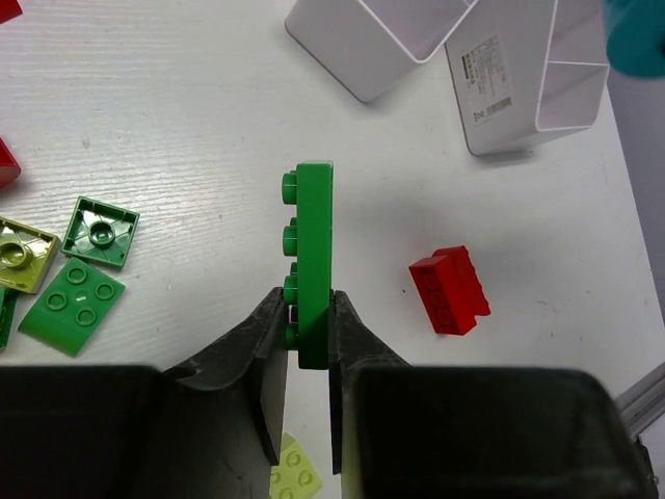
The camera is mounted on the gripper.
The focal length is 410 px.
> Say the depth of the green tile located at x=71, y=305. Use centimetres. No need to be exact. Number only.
21
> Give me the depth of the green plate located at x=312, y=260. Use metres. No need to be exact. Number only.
0.12
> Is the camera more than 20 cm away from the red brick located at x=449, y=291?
Yep
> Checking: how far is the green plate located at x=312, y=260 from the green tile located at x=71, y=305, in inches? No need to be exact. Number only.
6
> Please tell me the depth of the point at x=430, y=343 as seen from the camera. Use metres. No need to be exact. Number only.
0.35
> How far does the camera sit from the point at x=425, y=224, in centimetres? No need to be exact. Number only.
36
